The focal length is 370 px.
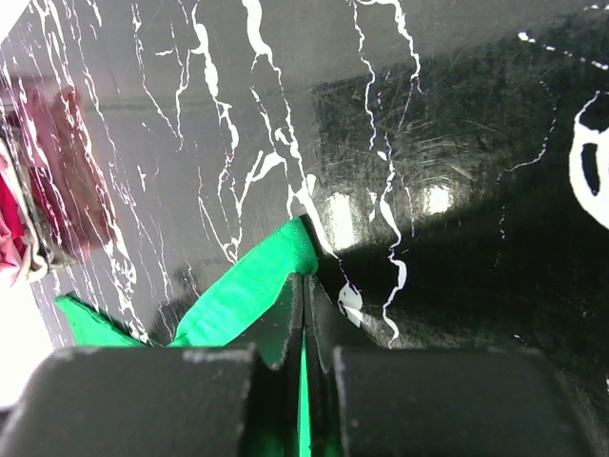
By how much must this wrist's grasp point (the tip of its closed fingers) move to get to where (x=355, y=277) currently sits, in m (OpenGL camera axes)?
(0.019, 0.003, 0.014)

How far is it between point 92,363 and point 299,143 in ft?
0.365

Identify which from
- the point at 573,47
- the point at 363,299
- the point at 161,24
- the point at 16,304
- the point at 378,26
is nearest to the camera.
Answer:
the point at 573,47

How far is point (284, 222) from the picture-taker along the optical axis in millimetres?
152

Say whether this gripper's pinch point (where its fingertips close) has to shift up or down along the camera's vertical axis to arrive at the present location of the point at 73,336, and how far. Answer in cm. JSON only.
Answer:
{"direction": "down", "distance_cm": 13.5}

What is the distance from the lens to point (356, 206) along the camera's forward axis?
0.412ft

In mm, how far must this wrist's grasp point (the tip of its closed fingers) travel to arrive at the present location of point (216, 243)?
65

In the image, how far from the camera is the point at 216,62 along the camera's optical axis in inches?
5.96

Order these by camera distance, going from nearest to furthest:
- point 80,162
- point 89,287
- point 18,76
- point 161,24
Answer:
point 161,24, point 80,162, point 18,76, point 89,287

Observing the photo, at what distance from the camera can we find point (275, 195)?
5.96 inches

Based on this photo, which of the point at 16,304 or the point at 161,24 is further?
the point at 16,304

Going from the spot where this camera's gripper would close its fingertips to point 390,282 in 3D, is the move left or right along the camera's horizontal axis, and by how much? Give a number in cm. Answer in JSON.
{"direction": "right", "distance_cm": 3.0}

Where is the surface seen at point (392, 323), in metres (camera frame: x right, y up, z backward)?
(0.029, -0.032, -0.130)

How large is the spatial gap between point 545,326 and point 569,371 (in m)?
0.013

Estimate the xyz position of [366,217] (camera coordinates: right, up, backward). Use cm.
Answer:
(1.9, 0.5, -12.4)

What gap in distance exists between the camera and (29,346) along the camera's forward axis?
723mm

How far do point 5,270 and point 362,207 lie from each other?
1.744 feet

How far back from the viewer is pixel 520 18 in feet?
0.264

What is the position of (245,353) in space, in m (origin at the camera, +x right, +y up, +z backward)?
(-0.006, -0.012, -0.035)

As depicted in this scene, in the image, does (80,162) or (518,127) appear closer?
(518,127)

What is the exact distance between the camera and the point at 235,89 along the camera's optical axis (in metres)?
0.148

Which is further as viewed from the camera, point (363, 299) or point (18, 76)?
point (18, 76)

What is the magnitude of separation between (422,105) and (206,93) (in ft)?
0.329

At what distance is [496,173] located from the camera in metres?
0.093

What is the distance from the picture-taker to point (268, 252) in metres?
0.155

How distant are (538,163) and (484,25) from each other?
1.35 inches

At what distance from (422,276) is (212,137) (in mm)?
110
